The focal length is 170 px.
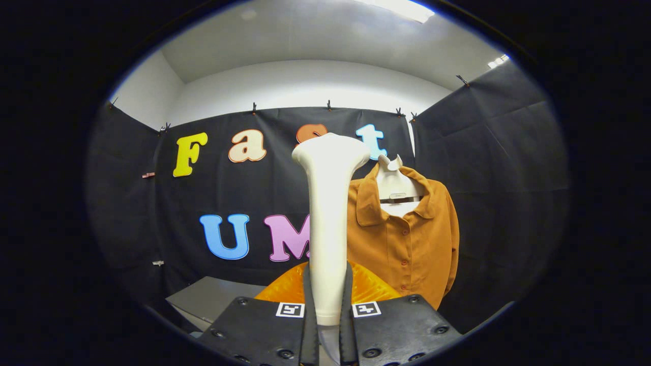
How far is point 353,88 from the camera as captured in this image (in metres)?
1.130

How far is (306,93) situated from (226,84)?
74.6 cm

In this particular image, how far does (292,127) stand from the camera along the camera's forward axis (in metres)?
0.950

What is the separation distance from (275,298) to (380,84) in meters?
1.715

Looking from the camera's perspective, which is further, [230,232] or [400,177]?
[230,232]

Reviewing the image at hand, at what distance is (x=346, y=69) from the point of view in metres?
1.160

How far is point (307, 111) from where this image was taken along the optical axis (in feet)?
3.266

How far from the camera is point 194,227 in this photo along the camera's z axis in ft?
2.340

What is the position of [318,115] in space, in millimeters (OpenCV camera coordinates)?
(-69, -573, 1008)

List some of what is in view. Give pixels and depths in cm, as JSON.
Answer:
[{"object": "white mannequin bust", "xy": [394, 183], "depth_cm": 40.7}, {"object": "garment steamer", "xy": [329, 218], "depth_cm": 12.6}, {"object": "orange shirt", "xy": [407, 239], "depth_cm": 36.2}]

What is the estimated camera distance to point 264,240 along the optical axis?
2.673 ft

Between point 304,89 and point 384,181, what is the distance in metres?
1.109

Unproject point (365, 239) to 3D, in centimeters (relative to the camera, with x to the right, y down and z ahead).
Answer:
(8.4, 13.1, 36.2)

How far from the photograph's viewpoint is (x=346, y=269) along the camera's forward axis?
4.44 inches

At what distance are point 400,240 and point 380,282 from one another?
12.27 inches

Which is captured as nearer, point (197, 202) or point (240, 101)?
point (197, 202)

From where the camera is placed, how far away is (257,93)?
3.144 feet

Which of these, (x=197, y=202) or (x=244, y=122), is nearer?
(x=197, y=202)
